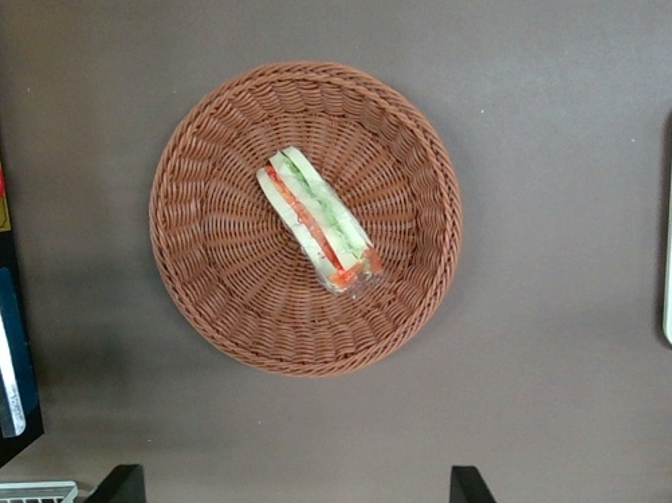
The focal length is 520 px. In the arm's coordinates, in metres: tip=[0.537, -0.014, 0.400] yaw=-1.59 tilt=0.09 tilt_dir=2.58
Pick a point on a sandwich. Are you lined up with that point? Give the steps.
Sandwich: at (319, 219)
Spot straight below the gripper: (339, 288)
Error right in the picture ≈ -0.016 m
Error up in the picture ≈ 0.056 m
Picture right, in the arm's axes = (cos(yaw), sin(yaw)) = (cos(-1.59), sin(-1.59)) = (-0.019, -1.000)
Picture up, in the arm's axes = (-sin(yaw), cos(yaw)) = (1.000, -0.019)
Move = error right × picture right + error up × picture up = -0.016 × (-0.019, -1.000) + 0.056 × (1.000, -0.019) = (0.056, 0.015) m
Target = tip + move = (0.537, -0.014) + (0.056, 0.015) = (0.593, 0.001) m
Distance to move = √(0.056² + 0.015²) = 0.058 m
Lined up (within 0.02 m)? 0.058 ≥ 0.02, so no
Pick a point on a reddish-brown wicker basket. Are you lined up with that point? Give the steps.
Reddish-brown wicker basket: at (216, 302)
Spot straight below the gripper: (339, 288)
Error right in the picture ≈ -0.131 m
Error up in the picture ≈ -0.034 m
Picture right, in the arm's axes = (cos(yaw), sin(yaw)) = (cos(-1.59), sin(-1.59)) = (-0.019, -1.000)
Picture up, in the arm's axes = (-sin(yaw), cos(yaw)) = (1.000, -0.019)
Move = error right × picture right + error up × picture up = -0.131 × (-0.019, -1.000) + (-0.034) × (1.000, -0.019) = (-0.032, 0.132) m
Target = tip + move = (0.537, -0.014) + (-0.032, 0.132) = (0.505, 0.118) m
Distance to move = √((-0.032)² + 0.132²) = 0.136 m
Lined up (within 0.02 m)? 0.136 ≥ 0.02, so no
